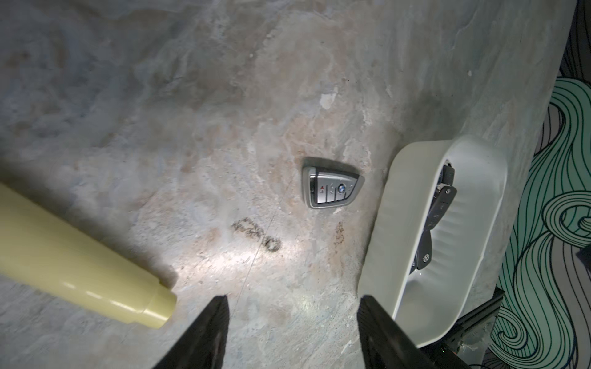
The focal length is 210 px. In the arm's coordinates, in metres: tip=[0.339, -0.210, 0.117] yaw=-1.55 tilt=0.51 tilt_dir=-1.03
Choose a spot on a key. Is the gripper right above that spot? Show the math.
Key: at (332, 187)
Spot straight below the gripper: (240, 221)
Gap right in the image ≈ 0.092 m
Gap up in the image ≈ 0.023 m
Image right, in the arm's axes = (cos(yaw), sin(yaw)) = (cos(-1.55), sin(-1.55)) = (0.021, -1.000)
Image up, in the arm's axes = (-sin(yaw), cos(yaw)) = (1.000, 0.021)
Move = gap right * image right + gap up * image up = 0.092 * (0.021, -1.000) + 0.023 * (1.000, 0.021) = (0.025, -0.092) m
New position = tip + move = (0.339, -0.210) + (0.025, -0.092) = (0.364, -0.302) m
Distance to move = sqrt(0.025^2 + (-0.092)^2) = 0.095 m
Lined up (within 0.02 m)? 0.095 >= 0.02, so no
